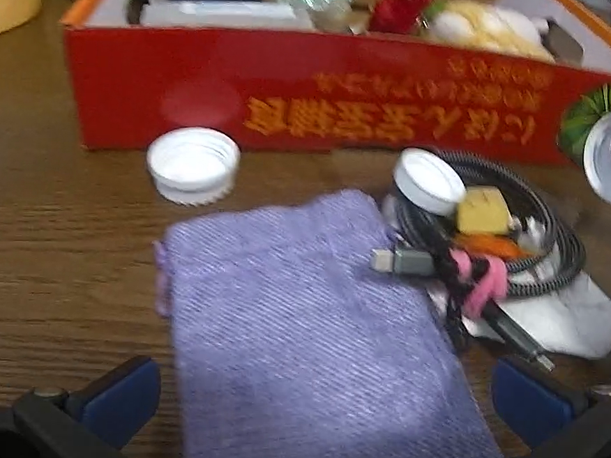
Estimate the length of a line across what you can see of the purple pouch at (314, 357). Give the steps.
Real span ≈ 9.7 cm
Opposite edges: (177, 375), (450, 340)
Span in pixels = √((450 - 177)² + (375 - 340)²) = 275 px
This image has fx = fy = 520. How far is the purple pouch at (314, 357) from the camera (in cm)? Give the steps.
Depth = focal length · real span / span in pixels = 520 · 9.7 / 275 = 18.3 cm
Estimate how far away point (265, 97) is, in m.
0.24
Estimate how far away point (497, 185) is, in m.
0.24
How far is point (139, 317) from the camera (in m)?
0.19
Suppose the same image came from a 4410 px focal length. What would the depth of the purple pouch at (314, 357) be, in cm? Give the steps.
Depth = focal length · real span / span in pixels = 4410 · 9.7 / 275 = 155.6 cm
